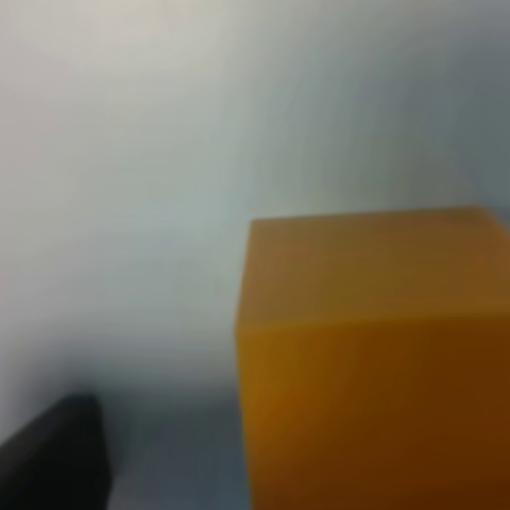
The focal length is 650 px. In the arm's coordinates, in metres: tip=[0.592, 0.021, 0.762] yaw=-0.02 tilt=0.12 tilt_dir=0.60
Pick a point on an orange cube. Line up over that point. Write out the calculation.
Orange cube: pixel (406, 361)
Where the gripper would land: (325, 417)
Error right in the picture ≈ 0.006 m
Error up in the picture ≈ 0.026 m
Picture right, in the arm's axes = (cos(yaw), sin(yaw)) = (cos(-0.02), sin(-0.02)) = (1.000, -0.020)
Picture up, in the arm's axes = (-sin(yaw), cos(yaw)) = (0.020, 1.000)
Move = error right × picture right + error up × picture up = 0.006 × (1.000, -0.020) + 0.026 × (0.020, 1.000) = (0.007, 0.026) m
New position = tip + move = (0.592, 0.021) + (0.007, 0.026) = (0.599, 0.047) m
Length of the move = √(0.007² + 0.026²) = 0.027 m
Lined up before the move (within 0.02 m)? 0.027 ≥ 0.02, so no
